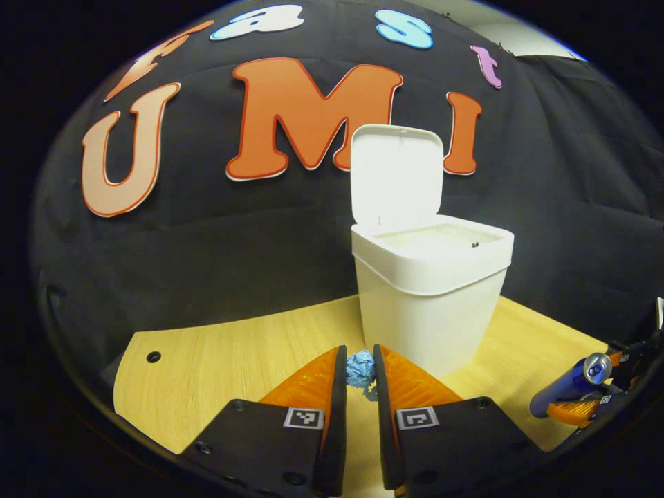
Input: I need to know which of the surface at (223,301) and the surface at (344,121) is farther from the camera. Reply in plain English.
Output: Of the surface at (223,301) and the surface at (344,121), the camera is farther from the surface at (223,301).
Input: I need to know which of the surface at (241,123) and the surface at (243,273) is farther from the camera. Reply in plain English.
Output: Of the surface at (241,123) and the surface at (243,273), the camera is farther from the surface at (243,273).
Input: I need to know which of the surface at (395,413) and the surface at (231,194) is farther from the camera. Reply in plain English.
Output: Of the surface at (395,413) and the surface at (231,194), the camera is farther from the surface at (231,194).
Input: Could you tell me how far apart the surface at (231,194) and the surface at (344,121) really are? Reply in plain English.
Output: The direct distance between the surface at (231,194) and the surface at (344,121) works out to 10.9 inches.
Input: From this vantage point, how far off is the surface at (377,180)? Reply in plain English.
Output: From the viewpoint of this photo, the surface at (377,180) is 14.4 inches away.
